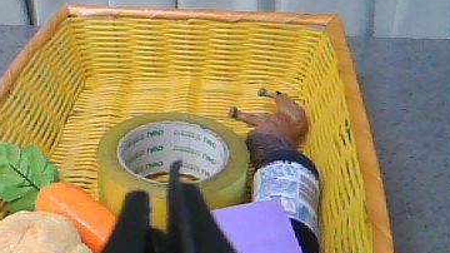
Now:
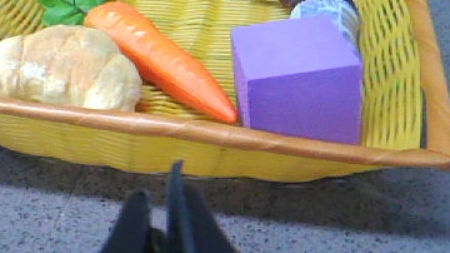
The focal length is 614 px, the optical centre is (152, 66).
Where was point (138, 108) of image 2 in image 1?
out of view
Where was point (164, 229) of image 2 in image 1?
on the gripper
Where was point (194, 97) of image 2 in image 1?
out of view
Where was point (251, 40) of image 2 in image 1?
hidden
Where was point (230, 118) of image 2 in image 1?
out of view
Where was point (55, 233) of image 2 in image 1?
out of view
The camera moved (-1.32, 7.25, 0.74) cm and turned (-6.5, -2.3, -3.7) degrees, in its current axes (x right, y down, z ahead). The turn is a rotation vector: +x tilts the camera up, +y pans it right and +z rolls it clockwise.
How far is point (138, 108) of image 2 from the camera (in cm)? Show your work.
Match in image 1: out of view, so can't triangulate
Depth by eye ≈ 38.2 cm
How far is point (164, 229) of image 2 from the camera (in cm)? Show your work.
Match in image 1: it moves with the camera, so can't triangulate
Depth by eye ≈ 10.0 cm
